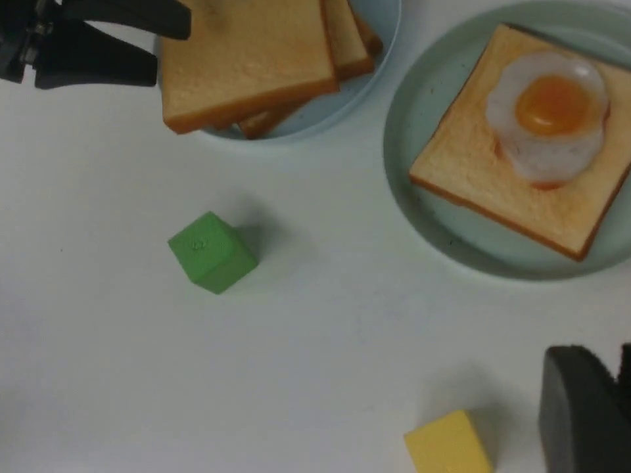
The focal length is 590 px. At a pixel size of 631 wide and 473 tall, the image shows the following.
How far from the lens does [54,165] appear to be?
498 millimetres

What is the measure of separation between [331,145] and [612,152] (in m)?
0.182

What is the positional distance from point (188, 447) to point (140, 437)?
3.5 cm

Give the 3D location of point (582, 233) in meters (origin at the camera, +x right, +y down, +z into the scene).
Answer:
(0.148, -0.002, 0.322)

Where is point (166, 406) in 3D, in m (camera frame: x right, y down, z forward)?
(-0.096, 0.111, 0.396)

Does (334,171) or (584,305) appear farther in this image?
(334,171)

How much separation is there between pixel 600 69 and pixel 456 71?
3.63 inches

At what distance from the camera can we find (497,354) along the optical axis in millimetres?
338

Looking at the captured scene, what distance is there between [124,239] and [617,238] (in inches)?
13.17

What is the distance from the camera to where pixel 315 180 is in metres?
0.415

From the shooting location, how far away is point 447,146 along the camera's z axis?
0.366 metres

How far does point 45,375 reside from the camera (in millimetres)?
435

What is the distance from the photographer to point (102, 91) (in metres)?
0.508

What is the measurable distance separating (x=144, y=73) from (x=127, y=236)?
119 mm

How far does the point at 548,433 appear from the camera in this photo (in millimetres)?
83

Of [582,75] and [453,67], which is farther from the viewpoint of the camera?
[453,67]

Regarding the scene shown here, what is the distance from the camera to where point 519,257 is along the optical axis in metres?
0.348

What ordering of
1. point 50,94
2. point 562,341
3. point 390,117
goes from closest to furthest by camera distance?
1. point 562,341
2. point 390,117
3. point 50,94

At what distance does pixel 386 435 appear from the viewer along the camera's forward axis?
13.55 inches

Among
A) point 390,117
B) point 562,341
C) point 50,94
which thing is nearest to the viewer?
point 562,341

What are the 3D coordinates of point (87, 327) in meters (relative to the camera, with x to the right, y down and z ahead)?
(-0.160, 0.064, 0.436)

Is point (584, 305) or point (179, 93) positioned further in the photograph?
point (179, 93)

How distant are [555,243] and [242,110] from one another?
0.696 ft
